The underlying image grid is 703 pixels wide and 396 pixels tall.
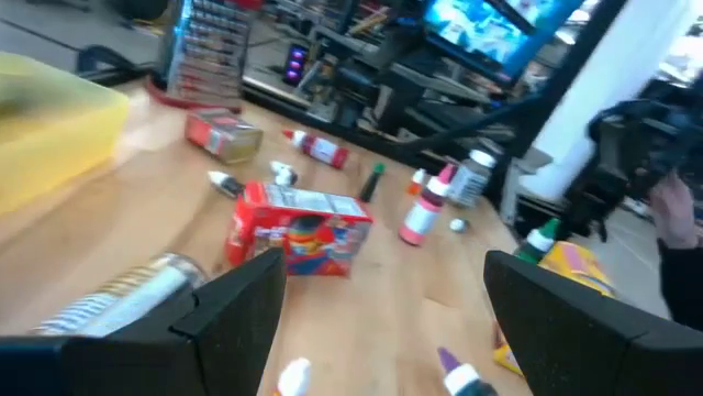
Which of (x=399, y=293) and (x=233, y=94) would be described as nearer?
(x=399, y=293)

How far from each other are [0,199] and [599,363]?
34.4cm

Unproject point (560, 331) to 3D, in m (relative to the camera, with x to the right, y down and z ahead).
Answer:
(0.043, 0.027, 0.074)

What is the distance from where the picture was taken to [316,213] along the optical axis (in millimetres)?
296

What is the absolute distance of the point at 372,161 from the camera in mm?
574

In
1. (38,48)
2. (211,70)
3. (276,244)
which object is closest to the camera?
(276,244)

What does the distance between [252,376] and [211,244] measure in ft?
0.77

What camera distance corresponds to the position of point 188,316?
6.5 cm

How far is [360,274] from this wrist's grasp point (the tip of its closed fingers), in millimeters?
242

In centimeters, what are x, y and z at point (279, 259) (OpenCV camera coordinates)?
(-2.1, 1.6, 10.0)

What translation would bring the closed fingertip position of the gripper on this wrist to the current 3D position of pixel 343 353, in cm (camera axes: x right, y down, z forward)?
(-1.8, 9.5, 15.8)

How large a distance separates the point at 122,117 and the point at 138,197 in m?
0.08

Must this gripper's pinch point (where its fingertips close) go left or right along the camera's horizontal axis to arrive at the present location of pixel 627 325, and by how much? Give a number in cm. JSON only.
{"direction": "right", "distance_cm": 3.8}

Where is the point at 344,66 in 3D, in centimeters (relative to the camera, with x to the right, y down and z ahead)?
(-1.7, -23.5, 61.4)

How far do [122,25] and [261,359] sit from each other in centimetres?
298.8

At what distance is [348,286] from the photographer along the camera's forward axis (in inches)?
12.86

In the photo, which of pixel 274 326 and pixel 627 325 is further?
pixel 274 326

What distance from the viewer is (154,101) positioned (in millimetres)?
449

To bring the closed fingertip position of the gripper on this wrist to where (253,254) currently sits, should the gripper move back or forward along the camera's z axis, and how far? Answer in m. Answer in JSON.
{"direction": "forward", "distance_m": 0.178}

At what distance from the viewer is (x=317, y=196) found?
0.32 metres

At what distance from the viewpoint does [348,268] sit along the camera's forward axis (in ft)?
1.12

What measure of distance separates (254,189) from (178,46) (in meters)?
0.33

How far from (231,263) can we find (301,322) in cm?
7.6

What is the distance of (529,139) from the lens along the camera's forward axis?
656 mm

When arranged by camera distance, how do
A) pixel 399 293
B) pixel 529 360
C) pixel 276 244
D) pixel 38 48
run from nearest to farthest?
pixel 529 360 → pixel 276 244 → pixel 399 293 → pixel 38 48

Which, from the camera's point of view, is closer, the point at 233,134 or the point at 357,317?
the point at 357,317

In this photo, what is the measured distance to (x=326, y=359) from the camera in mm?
258
